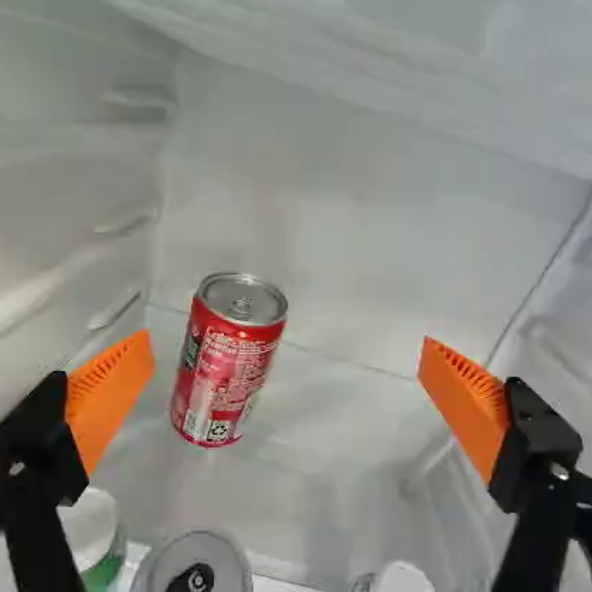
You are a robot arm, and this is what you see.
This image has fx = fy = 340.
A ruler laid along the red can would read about 0.114 metres.
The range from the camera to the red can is 0.190 metres.
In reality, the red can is 0.052 metres wide.
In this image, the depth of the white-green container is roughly 0.192 metres.
